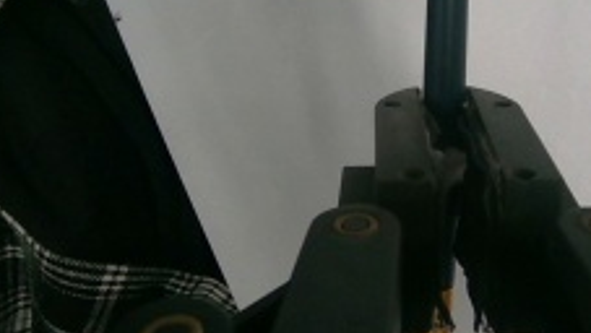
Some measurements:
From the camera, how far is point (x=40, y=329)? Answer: 10.6 inches
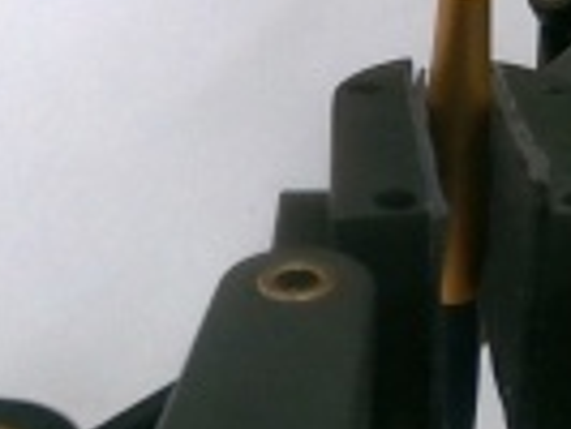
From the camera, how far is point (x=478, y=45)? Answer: 4.1 inches
